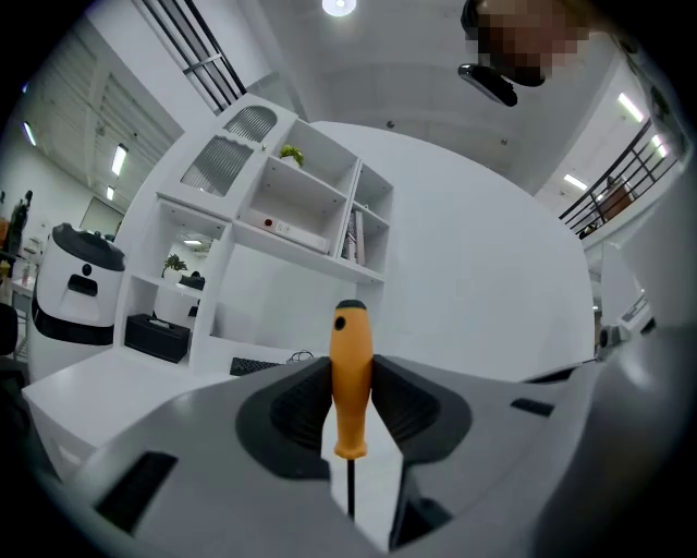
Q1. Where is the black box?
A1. The black box is in the lower left compartment of the white shelving, below a small potted plant.

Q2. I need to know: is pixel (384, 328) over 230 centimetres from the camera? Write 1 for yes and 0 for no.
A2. 0

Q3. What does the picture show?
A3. A gripper holds a screwdriver in front of a white desk with shelves, in a bright room with a white robot-like machine at the left.

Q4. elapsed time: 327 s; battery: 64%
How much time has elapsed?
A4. The elapsed time is 327 s.

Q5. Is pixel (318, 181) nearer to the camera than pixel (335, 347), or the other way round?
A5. pixel (335, 347)

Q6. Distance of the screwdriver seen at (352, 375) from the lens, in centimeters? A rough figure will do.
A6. ~10 centimetres

